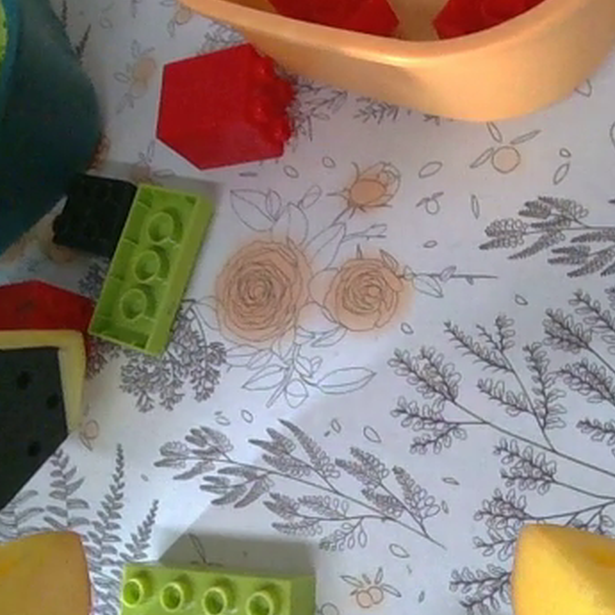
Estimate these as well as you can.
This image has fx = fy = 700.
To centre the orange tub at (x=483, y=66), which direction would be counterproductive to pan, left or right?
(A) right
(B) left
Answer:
B
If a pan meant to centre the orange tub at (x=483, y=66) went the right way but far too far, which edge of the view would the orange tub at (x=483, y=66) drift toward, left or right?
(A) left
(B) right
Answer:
A
